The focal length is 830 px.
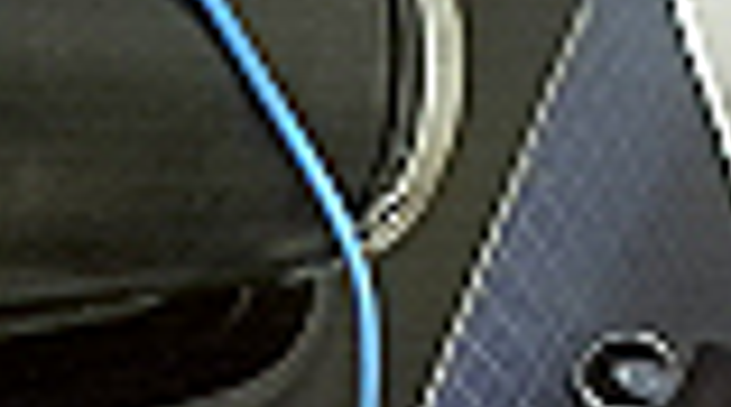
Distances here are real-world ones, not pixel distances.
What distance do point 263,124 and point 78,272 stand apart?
52 millimetres

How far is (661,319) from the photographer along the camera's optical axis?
54.84 inches

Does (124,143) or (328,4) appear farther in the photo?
(328,4)

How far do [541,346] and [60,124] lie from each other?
3.414 feet

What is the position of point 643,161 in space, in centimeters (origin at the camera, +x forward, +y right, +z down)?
(124.6, 38.9, -6.0)

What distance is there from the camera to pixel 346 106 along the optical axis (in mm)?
204

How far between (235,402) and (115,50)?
0.499ft

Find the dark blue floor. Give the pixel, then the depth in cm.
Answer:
(569,254), 113.8 cm

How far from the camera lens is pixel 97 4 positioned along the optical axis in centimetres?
15.0

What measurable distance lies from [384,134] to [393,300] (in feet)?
0.555

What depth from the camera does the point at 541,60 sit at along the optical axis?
432mm

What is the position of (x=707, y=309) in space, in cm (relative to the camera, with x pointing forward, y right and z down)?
(153.3, 58.5, 18.4)

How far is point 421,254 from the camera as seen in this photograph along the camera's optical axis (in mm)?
386

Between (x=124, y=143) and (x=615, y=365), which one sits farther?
(x=615, y=365)

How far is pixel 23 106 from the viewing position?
142 mm

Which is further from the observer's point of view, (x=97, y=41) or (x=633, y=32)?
(x=633, y=32)

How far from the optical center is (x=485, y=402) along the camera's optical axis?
1.052 m

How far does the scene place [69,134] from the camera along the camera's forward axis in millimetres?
150
